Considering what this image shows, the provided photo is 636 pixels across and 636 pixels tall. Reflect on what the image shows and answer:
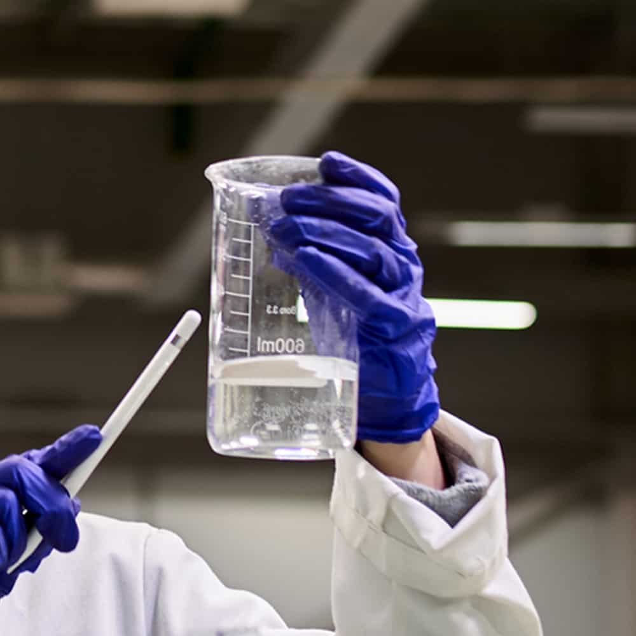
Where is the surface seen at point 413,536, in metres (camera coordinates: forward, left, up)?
(1.84, -0.09, -0.21)

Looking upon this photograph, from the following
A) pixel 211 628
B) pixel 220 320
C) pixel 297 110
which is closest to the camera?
pixel 220 320

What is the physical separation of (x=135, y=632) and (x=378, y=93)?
5.29 m

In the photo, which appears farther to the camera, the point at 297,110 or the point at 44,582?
the point at 297,110

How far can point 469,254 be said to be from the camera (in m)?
7.70

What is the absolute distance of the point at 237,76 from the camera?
7.33 meters

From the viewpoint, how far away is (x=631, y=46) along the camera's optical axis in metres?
7.44

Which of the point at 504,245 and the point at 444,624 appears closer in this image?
the point at 444,624

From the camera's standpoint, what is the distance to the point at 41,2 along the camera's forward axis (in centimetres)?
700

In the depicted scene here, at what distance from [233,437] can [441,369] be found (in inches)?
249

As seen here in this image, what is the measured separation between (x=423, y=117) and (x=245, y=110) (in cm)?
68

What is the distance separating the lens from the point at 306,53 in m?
7.00

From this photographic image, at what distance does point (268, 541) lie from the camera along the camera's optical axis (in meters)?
7.77

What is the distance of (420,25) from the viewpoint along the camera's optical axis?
7225 mm

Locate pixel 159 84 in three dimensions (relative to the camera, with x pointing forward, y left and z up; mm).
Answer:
(7314, 600, 884)

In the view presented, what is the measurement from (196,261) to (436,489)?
5541 millimetres

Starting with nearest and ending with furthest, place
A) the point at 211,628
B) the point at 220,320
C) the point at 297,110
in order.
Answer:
the point at 220,320 < the point at 211,628 < the point at 297,110

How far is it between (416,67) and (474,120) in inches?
12.8

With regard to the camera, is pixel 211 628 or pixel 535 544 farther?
pixel 535 544

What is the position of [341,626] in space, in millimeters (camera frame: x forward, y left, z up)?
(1972, -24, -314)

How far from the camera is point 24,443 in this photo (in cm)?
759

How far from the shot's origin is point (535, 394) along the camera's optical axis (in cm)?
800

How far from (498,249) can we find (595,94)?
2.41 ft
